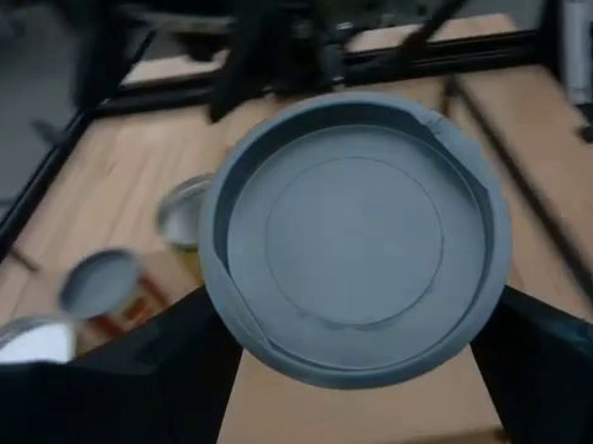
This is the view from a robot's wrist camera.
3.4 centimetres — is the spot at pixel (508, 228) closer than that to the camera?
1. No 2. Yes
1.
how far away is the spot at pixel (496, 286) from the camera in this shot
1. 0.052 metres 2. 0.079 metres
2.
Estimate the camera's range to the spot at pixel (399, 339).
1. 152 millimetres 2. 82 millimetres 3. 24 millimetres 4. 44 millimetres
2.
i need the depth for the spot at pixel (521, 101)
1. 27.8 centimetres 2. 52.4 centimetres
2.
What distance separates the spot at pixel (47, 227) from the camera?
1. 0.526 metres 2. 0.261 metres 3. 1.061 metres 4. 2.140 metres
1.
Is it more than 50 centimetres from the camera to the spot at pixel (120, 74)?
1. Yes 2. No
2.
